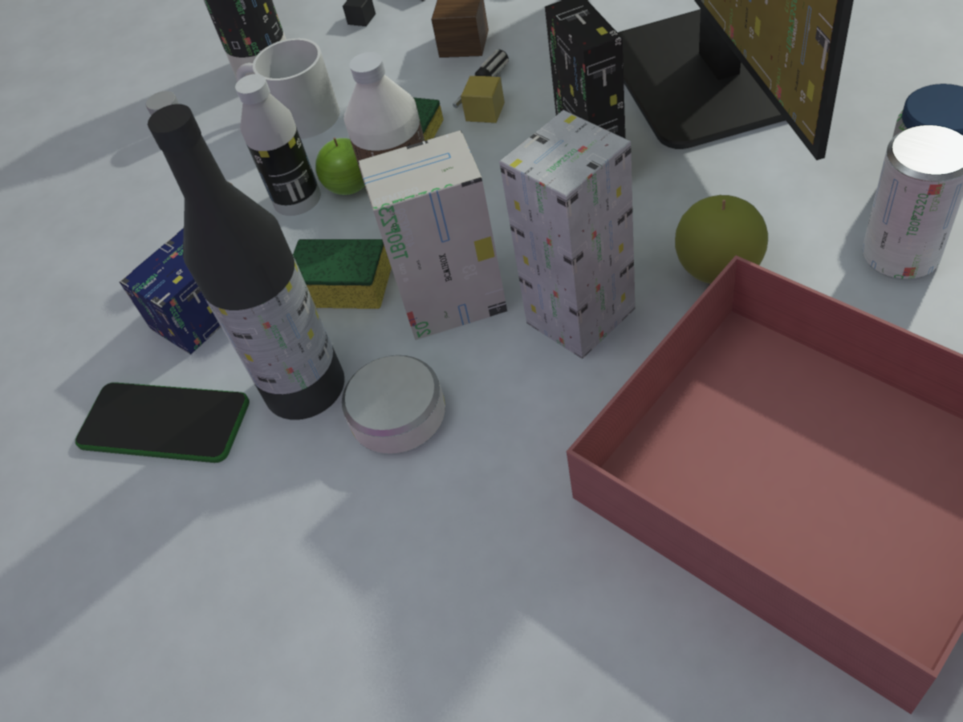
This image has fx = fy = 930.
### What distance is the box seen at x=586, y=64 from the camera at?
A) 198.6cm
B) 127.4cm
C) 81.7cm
C

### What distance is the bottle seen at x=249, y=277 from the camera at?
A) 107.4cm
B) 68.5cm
B

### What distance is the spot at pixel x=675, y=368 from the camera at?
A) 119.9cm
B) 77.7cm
B

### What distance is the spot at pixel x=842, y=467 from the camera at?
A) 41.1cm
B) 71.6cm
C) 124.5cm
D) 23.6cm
B

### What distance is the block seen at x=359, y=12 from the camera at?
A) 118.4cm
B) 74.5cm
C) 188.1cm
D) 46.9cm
A

